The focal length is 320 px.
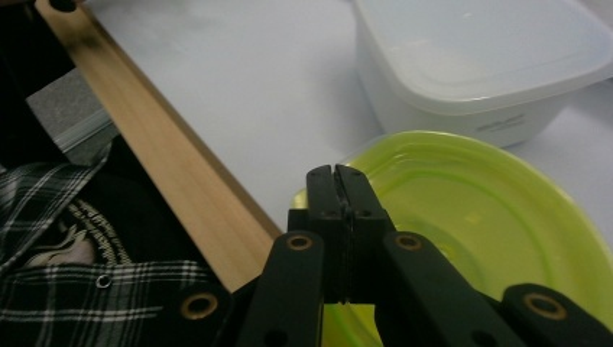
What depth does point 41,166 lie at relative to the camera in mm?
280

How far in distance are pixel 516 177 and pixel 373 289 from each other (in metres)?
0.111

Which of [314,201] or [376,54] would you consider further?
[376,54]

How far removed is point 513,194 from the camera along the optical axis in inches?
5.96

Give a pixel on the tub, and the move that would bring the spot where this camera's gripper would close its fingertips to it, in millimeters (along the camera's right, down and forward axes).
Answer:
[477,58], offset (79, -65, 47)

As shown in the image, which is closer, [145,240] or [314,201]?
[314,201]

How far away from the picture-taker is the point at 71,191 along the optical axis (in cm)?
26.6

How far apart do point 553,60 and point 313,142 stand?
140mm

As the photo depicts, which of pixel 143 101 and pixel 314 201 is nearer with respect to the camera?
pixel 314 201

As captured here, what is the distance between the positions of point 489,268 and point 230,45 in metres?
0.268

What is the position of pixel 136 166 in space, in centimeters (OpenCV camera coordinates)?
(-15.6, -0.6, 28.9)

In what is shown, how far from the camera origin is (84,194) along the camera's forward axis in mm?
275

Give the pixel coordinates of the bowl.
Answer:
[469,217]

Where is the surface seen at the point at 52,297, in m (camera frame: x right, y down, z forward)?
(-0.173, 0.085, 0.213)

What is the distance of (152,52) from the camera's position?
29.7cm

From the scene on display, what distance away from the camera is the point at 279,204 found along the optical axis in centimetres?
20.0

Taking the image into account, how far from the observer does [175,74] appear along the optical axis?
278mm

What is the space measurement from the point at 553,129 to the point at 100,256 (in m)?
0.337

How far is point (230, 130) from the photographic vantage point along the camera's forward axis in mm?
237
